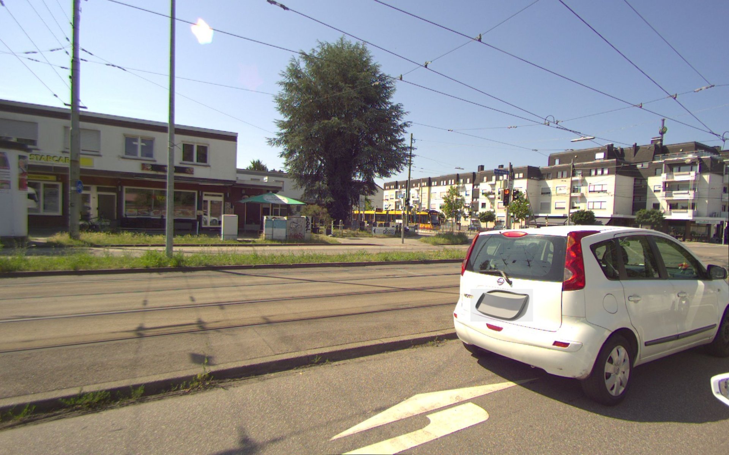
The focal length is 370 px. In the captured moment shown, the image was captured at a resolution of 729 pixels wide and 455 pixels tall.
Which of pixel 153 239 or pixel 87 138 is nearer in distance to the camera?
pixel 153 239

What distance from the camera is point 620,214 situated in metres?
63.5

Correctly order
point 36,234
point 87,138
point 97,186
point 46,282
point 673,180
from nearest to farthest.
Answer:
1. point 46,282
2. point 36,234
3. point 87,138
4. point 97,186
5. point 673,180

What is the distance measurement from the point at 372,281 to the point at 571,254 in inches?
230

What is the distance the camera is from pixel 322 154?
3581cm

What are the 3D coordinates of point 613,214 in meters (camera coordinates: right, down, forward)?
(40.95, -2.62, 62.25)

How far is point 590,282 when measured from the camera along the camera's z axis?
3.26m

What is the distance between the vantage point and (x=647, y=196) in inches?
2452

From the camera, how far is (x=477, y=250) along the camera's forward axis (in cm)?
418

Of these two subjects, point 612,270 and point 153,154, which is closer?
point 612,270

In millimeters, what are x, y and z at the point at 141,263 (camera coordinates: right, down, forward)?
(-5530, 793, 9173)

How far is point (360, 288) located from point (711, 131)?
1665 cm

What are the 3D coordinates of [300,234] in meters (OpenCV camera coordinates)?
(-4.11, 0.27, 23.20)

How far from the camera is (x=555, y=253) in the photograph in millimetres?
3321

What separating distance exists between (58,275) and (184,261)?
259 cm

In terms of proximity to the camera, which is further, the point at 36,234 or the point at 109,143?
the point at 109,143

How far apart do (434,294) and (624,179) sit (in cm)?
7095

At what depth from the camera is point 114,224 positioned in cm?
2087

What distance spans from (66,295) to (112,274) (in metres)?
2.23

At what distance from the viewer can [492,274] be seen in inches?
149

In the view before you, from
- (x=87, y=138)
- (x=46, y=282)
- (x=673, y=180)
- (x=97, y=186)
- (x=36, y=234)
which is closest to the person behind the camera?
(x=46, y=282)

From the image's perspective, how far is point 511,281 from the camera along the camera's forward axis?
3547mm

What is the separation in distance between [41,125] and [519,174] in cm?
7071
